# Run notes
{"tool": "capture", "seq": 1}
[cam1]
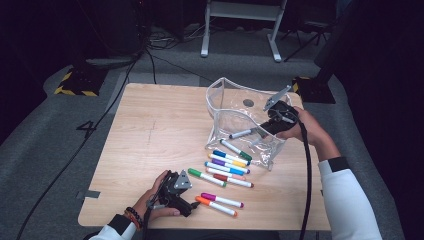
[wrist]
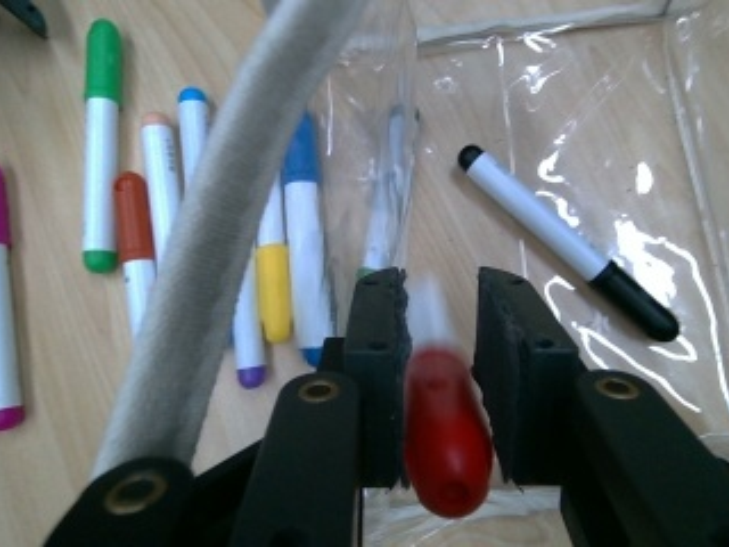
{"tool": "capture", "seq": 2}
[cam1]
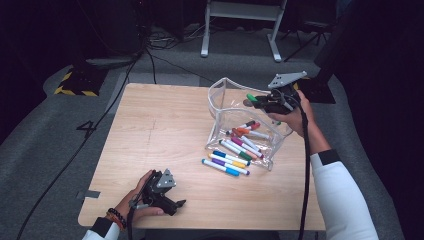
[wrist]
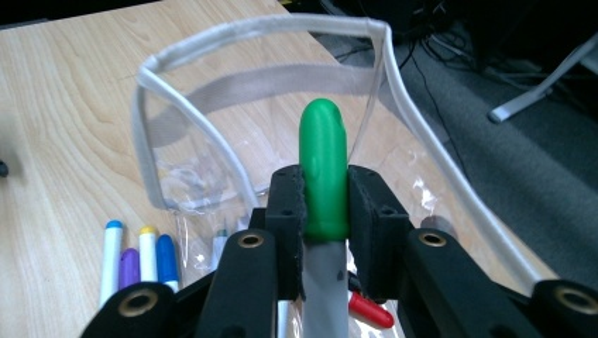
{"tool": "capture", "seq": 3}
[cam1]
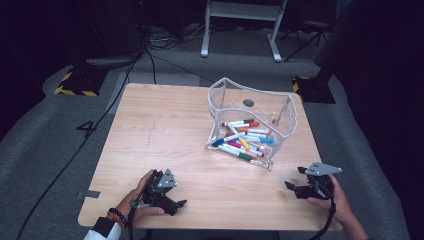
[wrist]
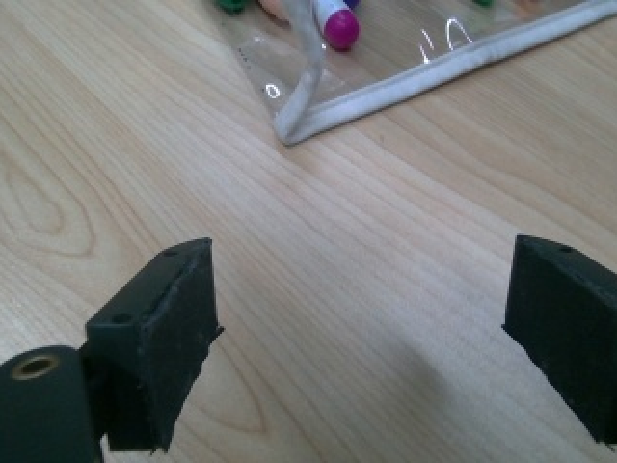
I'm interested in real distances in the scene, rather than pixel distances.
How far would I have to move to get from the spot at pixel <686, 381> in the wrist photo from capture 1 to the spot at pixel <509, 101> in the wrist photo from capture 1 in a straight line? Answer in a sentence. The real-world distance between the spot at pixel <686, 381> in the wrist photo from capture 1 and the spot at pixel <509, 101> in the wrist photo from capture 1 is approximately 0.169 metres.
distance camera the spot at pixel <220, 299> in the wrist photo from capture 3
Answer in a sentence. Looking through the camera, the spot at pixel <220, 299> in the wrist photo from capture 3 is about 0.130 metres away.
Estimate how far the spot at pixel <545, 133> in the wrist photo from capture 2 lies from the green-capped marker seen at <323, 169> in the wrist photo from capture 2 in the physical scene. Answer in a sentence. The segment joining the green-capped marker seen at <323, 169> in the wrist photo from capture 2 and the spot at pixel <545, 133> in the wrist photo from capture 2 has a length of 1.826 metres.
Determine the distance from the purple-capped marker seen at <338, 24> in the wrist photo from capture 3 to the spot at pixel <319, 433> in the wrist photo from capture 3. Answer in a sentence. The segment joining the purple-capped marker seen at <338, 24> in the wrist photo from capture 3 and the spot at pixel <319, 433> in the wrist photo from capture 3 has a length of 0.154 metres.
